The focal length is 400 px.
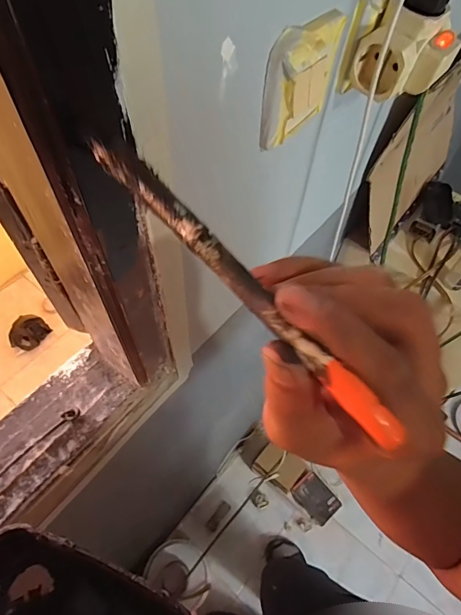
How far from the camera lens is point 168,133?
0.23 metres

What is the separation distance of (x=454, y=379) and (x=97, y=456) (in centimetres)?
80.9

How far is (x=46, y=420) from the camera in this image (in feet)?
1.44

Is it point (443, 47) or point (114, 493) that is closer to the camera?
point (443, 47)

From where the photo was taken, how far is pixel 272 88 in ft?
0.91

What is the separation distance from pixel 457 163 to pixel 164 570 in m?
1.89

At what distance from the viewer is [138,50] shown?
0.18 metres

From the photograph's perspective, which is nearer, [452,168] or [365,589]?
[365,589]

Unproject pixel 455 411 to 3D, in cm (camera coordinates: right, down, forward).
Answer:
(92.5, 42.4, 160.7)

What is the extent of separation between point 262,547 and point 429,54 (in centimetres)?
147.1

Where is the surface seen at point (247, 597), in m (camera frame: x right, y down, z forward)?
(0.057, 0.932, 1.282)

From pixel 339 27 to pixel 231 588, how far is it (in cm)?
149.1

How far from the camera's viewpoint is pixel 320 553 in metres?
1.36

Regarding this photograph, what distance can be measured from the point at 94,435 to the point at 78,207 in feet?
0.96

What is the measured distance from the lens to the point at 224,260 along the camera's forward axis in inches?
6.23

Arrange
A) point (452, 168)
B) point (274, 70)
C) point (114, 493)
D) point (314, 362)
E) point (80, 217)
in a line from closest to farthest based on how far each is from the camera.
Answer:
point (314, 362) < point (80, 217) < point (274, 70) < point (114, 493) < point (452, 168)

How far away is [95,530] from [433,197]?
1.28 m

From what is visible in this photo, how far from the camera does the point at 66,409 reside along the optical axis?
1.444ft

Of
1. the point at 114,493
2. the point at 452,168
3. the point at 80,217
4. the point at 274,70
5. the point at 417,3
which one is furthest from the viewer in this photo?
the point at 452,168

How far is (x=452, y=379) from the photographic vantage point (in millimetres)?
906

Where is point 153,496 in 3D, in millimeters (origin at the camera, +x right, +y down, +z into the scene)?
(-253, 627, 1336)

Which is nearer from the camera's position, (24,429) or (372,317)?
(372,317)

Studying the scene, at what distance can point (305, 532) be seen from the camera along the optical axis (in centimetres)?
138.4
